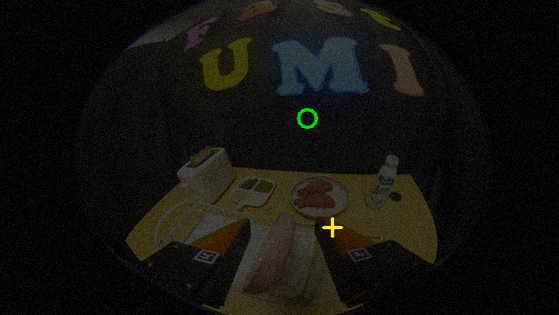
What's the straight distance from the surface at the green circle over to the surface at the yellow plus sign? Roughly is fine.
0.50 metres
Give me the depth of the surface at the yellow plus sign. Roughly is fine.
0.12 metres
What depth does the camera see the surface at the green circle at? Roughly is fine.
0.53 metres
